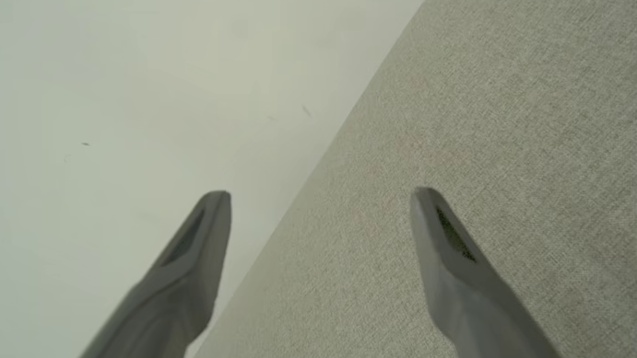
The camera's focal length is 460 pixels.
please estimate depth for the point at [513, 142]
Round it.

Approximately 22 centimeters.

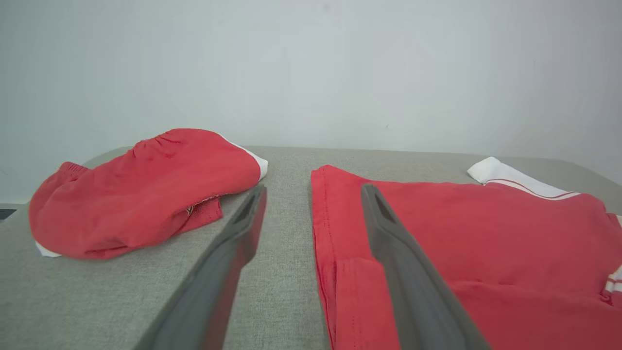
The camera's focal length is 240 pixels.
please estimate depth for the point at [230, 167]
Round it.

Approximately 28 centimeters.

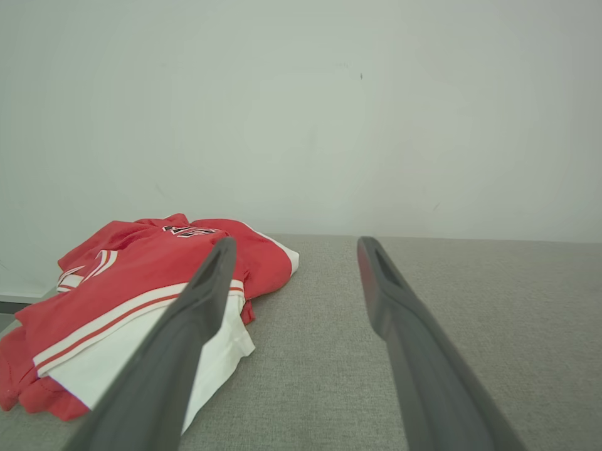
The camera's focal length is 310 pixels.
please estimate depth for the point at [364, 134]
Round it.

Approximately 59 centimeters.

